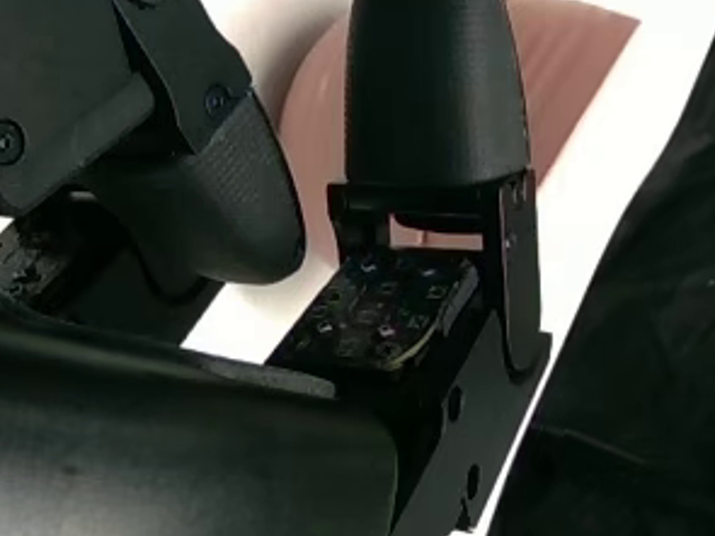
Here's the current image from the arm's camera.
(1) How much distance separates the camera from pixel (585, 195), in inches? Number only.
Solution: 23.3
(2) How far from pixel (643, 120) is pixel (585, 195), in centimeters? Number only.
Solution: 9.6
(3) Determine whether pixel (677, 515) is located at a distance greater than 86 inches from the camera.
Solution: No.
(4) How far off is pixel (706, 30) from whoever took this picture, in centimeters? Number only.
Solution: 69.8
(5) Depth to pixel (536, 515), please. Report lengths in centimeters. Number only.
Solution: 98.1
